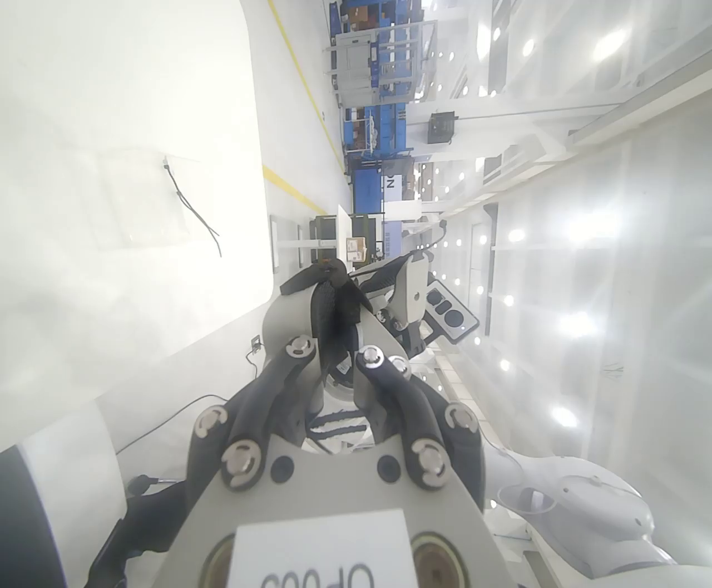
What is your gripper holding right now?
My gripper doesn't appear to be holding anything.

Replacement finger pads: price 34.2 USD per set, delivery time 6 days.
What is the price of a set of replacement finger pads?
A set of replacement finger pads costs 34.2 USD.

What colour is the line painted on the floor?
Yellow.

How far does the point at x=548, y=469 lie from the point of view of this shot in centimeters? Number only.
38.5

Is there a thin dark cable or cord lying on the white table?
Yes, a thin dark cord is lying on the white table.

